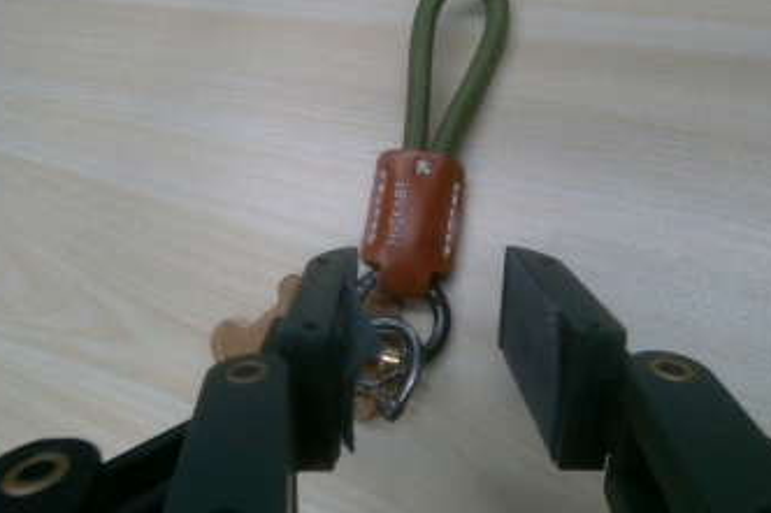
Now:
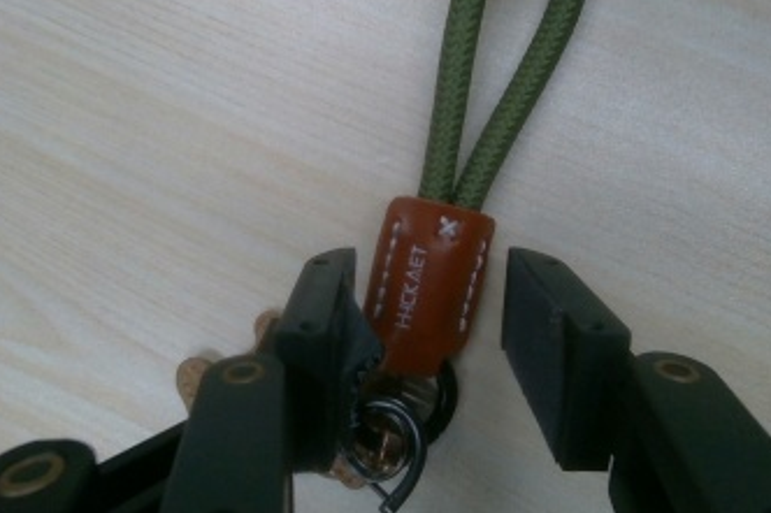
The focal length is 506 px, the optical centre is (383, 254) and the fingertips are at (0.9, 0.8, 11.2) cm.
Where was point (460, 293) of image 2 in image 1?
[442, 222]
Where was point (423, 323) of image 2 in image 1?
[411, 243]
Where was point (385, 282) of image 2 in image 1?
[378, 216]
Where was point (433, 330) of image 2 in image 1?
[419, 249]
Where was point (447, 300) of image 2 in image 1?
[430, 226]
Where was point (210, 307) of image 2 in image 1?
[243, 283]
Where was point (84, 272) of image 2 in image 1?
[148, 273]
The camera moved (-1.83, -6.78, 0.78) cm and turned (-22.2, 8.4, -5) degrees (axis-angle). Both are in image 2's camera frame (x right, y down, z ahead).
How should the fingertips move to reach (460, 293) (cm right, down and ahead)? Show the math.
Same point in image 1: (442, 222)
Lens distortion: small
Without the rotation = (442, 222) rotated by (22.2, -8.4, 5) degrees = (381, 13)
Parallax in y = 13 - 293 = -280 px
Pixels from centre = 13 - 254 = -241 px
Depth = (focal length * move down - pixels from centre * move ahead) / parallax = (506 * (-6.78) - (-241) * 0.78) / (-280) = (-3430.68 - (-187.98)) / (-280) = -3242.7 / (-280) = 11.6 cm
Right of the camera = (x - centre x) * depth / focal length = (460 - 383) * 11.6 / 506 = 1.8 cm
Down from the camera = (y - centre y) * depth / focal length = (293 - 254) * 11.6 / 506 = 0.9 cm
From the fingertips = (right, down, depth) - fingertips = (1.8, 0.9, 11.6) - (0.9, 0.8, 11.2) = (0.9, 0.1, 0.4) cm
Between the fingers? yes
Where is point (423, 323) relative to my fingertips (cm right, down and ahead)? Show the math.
Same point in image 1: (411, 243)
Lens distortion: small
Without the rotation = (411, 243) rotated by (22.2, -8.4, 5) degrees = (345, 34)
Parallax in y = 34 - 323 = -289 px
Pixels from centre = 34 - 254 = -220 px
Depth = (focal length * move down - pixels from centre * move ahead) / parallax = (506 * (-6.78) - (-220) * 0.78) / (-289) = (-3430.68 - (-171.6)) / (-289) = -3259.08 / (-289) = 11.3 cm
Right of the camera = (x - centre x) * depth / focal length = (423 - 383) * 11.3 / 506 = 0.9 cm
Down from the camera = (y - centre y) * depth / focal length = (323 - 254) * 11.3 / 506 = 1.5 cm
From the fingertips = (right, down, depth) - fingertips = (0.9, 1.5, 11.3) - (0.9, 0.8, 11.2) = (0.0, 0.7, 0.1) cm
Between the fingers? yes
